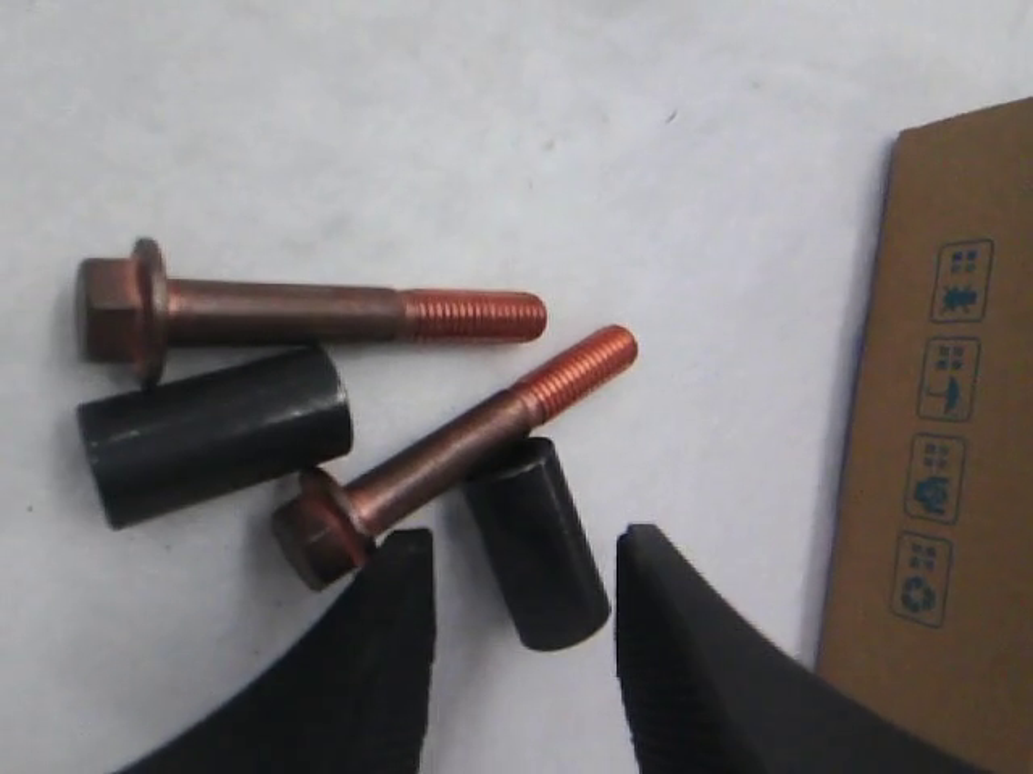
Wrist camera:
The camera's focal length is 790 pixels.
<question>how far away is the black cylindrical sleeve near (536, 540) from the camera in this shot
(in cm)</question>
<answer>13.1 centimetres.</answer>
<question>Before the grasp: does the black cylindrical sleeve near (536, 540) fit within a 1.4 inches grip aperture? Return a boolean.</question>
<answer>True</answer>
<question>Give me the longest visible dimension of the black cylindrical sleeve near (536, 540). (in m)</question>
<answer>0.035 metres.</answer>
